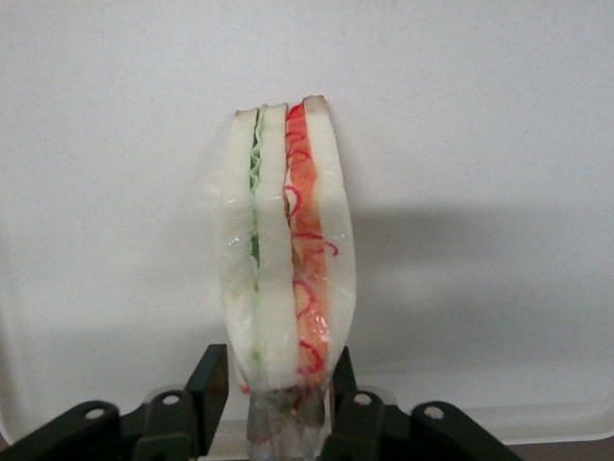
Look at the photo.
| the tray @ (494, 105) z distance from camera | 20.3 cm |
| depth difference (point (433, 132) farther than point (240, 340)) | 6.8 cm |
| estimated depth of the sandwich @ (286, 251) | 14.4 cm |
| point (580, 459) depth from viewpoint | 24.7 cm |
